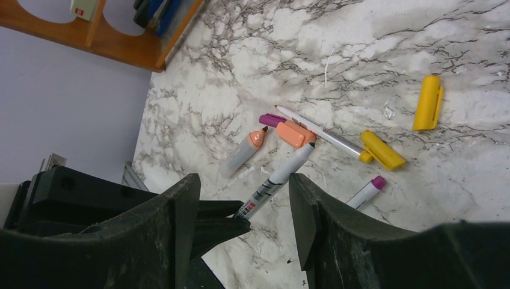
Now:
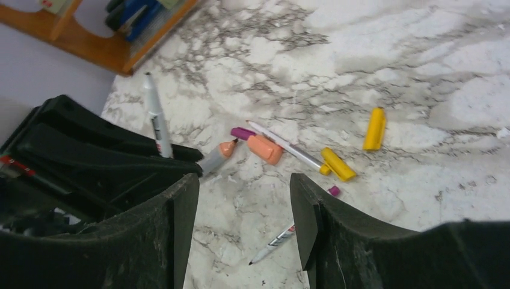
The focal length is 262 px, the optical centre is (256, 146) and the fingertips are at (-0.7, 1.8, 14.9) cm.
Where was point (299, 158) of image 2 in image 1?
[334, 144]
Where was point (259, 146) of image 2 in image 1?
[289, 133]
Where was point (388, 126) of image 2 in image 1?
[447, 98]
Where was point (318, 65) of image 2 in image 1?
[351, 30]
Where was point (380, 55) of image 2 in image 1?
[433, 4]
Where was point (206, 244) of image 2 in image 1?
[244, 239]
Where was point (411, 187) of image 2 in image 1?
[484, 175]
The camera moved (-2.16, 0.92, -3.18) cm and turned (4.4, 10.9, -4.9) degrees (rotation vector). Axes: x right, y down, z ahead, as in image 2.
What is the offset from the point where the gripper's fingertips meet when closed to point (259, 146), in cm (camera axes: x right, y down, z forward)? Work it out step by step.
Same point in image 1: (289, 133)
Lens distortion: small
Without the rotation = (289, 133) rotated by (-4.4, -10.9, 4.9) degrees = (239, 154)
Disparity in x = 239 − 259 = -20 px
Pixels from centre = 239 − 256 = -17 px
Depth = (focal length × move right − pixels from centre × move ahead) / disparity = (262 × (-2.16) − (-17) × (-3.18)) / (-20) = (-565.92 − 54.06) / (-20) = -619.98 / (-20) = 31.0 cm
Right of the camera = (x − centre x) × depth / focal length = (259 − 256) × 31.0 / 262 = 0.4 cm
Down from the camera = (y − centre y) × depth / focal length = (146 − 146) × 31.0 / 262 = 0.0 cm
Offset = (right, down, depth) − fingertips = (0.4, 0.0, 31.0) − (-0.7, 1.8, 14.9) = (1.1, -1.8, 16.1) cm
Between the fingers? no
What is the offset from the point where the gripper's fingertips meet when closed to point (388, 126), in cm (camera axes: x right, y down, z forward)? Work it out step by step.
Same point in image 1: (447, 98)
Lens distortion: small
Without the rotation = (447, 98) rotated by (-4.4, -10.9, 4.9) degrees = (380, 135)
Disparity in y = 135 − 126 = 9 px, too small to triangulate
Depth by eye ≈ 24.7 cm
Right of the camera = (x − centre x) × depth / focal length = (388 − 256) × 24.7 / 262 = 12.4 cm
Down from the camera = (y − centre y) × depth / focal length = (126 − 146) × 24.7 / 262 = -1.9 cm
Offset = (right, down, depth) − fingertips = (12.4, -1.9, 24.7) − (-0.7, 1.8, 14.9) = (13.1, -3.7, 9.8) cm
Between the fingers? no
